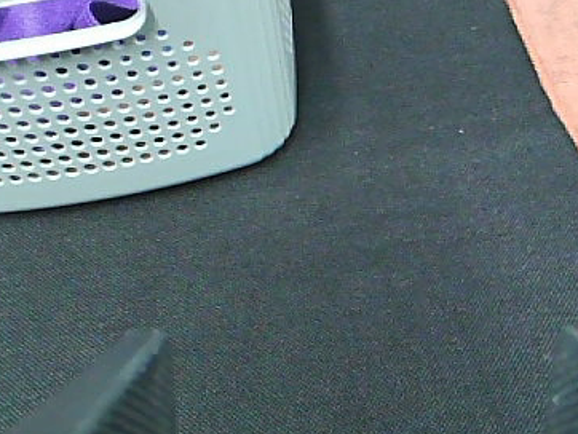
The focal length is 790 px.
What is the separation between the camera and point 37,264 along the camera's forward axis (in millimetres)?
461

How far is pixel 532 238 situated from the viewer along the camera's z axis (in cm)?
42.4

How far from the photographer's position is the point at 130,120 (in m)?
0.427

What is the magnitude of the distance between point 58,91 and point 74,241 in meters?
0.101

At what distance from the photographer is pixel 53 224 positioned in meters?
0.478

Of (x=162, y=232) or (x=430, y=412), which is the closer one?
(x=430, y=412)

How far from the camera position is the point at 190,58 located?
40.0cm

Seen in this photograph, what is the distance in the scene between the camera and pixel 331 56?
0.533 meters

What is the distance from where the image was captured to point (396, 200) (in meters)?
0.453

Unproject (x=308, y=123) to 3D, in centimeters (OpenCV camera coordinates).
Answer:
(1.3, -5.9, 49.8)

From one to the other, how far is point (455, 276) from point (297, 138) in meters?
0.139

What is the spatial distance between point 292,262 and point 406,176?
87 mm

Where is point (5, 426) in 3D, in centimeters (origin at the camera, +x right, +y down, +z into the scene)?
(-13.6, 10.1, 40.4)

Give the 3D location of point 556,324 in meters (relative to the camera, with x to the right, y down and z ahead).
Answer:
(0.135, 0.055, 0.392)

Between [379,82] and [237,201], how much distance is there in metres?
0.128

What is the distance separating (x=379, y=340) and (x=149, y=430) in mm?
297

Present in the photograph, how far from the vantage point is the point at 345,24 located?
1.810 ft

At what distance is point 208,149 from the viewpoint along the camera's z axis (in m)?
0.454

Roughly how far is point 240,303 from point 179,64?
0.423 ft
